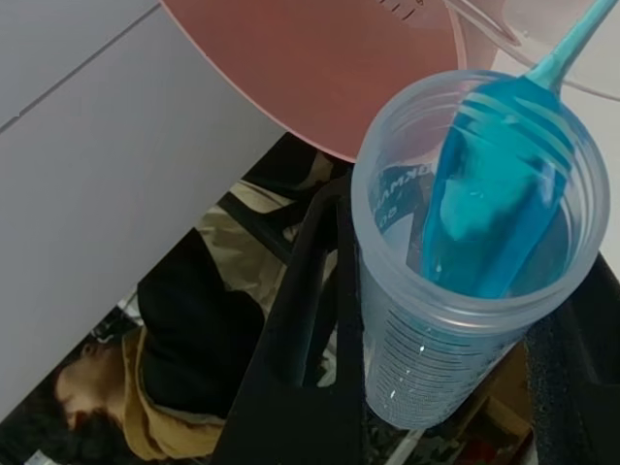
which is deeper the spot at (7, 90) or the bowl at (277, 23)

The spot at (7, 90)

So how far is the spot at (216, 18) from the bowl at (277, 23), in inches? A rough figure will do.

1 inch

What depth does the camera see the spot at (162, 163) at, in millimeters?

578 millimeters

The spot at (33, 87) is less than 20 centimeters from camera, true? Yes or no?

No

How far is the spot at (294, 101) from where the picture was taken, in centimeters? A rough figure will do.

26 centimeters

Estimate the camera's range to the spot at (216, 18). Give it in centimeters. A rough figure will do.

26 centimeters

